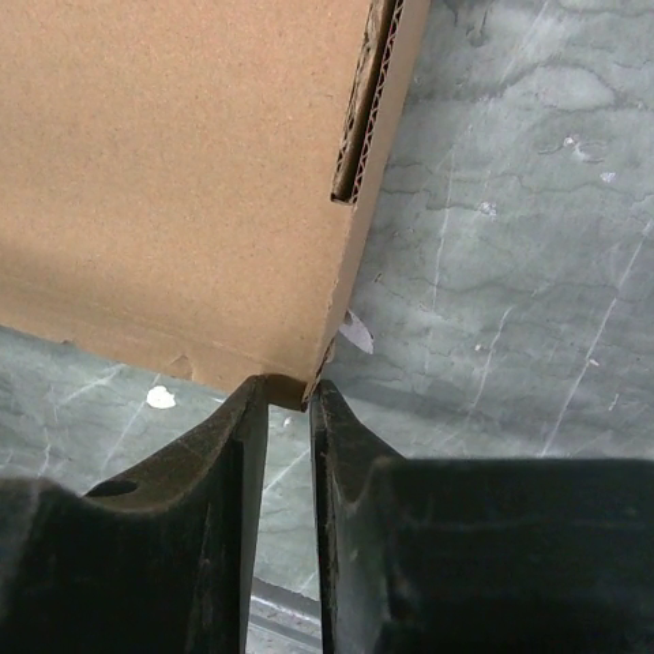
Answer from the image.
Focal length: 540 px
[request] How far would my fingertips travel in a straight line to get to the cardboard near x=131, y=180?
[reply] 71 millimeters
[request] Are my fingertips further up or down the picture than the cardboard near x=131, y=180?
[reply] down
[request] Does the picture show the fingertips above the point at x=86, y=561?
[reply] yes
